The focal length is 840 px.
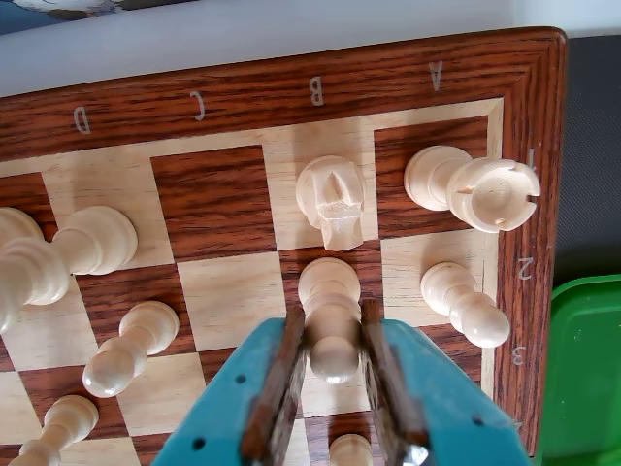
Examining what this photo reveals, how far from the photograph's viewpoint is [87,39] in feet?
0.513
